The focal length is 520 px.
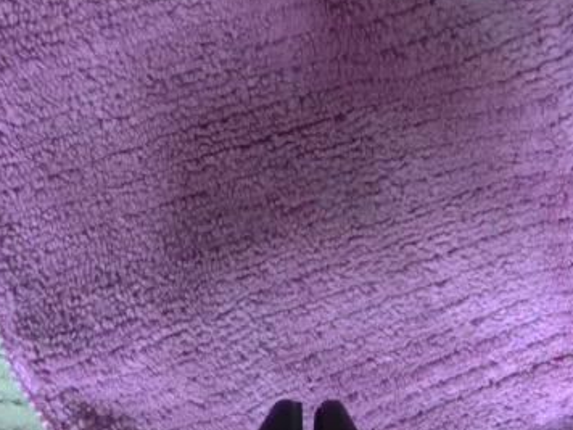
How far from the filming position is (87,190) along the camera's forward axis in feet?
0.419

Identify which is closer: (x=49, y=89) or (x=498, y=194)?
(x=49, y=89)

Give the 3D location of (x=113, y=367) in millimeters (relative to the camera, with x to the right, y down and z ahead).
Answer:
(-44, 39, 134)

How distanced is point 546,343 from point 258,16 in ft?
0.419

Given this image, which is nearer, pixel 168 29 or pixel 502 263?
pixel 168 29

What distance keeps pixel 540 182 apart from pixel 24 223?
0.458ft

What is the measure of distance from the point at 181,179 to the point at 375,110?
5.4 cm

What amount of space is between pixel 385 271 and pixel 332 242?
0.018 metres

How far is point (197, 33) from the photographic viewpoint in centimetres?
12.8

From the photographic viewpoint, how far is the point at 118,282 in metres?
0.132

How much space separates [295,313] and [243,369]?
21 millimetres

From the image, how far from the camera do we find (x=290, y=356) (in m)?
0.143

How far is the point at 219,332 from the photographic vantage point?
13.9cm

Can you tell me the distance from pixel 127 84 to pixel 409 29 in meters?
0.073

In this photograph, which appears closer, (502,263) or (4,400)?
(4,400)

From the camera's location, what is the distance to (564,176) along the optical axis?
6.01 inches

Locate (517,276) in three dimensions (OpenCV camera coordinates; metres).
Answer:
(0.070, 0.018, 0.154)

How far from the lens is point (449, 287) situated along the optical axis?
151mm

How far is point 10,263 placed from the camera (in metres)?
0.125

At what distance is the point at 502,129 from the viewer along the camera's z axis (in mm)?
147

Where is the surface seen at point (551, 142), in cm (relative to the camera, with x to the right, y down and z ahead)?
(7.7, -2.1, 15.1)
